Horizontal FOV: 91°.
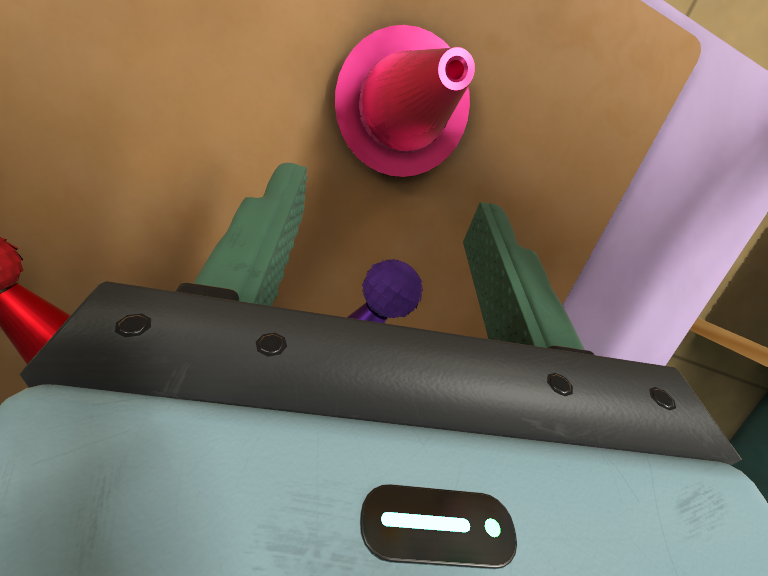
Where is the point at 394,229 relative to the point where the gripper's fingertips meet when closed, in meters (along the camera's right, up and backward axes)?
(0.006, 0.014, -0.145)

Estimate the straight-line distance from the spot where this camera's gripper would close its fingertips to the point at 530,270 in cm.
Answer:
6.1

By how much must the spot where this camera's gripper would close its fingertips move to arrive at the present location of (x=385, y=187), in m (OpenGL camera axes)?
(-0.001, 0.044, -0.134)

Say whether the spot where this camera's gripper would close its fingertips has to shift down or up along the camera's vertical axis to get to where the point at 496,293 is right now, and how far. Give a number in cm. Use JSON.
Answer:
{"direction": "down", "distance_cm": 3.4}

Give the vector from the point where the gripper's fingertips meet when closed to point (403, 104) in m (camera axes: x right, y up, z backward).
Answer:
(0.007, 0.059, -0.037)

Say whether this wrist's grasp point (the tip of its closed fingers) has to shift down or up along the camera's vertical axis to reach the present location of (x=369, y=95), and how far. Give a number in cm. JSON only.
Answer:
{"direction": "up", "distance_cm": 8.3}

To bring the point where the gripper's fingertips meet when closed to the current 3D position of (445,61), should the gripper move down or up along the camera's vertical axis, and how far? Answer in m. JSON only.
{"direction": "up", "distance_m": 0.057}

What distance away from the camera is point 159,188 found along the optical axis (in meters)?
0.26

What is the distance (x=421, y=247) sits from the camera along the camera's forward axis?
0.992 feet

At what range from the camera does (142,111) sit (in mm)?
245

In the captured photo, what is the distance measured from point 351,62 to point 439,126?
82 mm

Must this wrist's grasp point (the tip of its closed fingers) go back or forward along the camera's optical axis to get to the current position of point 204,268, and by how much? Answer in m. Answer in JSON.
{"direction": "back", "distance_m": 0.062}

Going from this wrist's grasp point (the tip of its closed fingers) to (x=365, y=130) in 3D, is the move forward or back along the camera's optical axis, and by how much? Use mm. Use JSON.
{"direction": "forward", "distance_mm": 104}

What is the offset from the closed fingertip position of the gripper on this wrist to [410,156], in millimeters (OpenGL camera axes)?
(16, 60, -114)

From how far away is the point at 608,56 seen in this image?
275mm

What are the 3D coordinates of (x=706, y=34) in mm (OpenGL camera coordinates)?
(248, 195, -288)

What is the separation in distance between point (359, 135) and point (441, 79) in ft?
0.37

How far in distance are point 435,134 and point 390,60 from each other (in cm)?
4.7

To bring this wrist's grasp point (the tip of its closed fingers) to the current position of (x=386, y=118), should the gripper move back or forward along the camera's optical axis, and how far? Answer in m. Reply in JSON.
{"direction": "forward", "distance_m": 0.063}

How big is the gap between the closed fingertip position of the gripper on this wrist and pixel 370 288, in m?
0.06
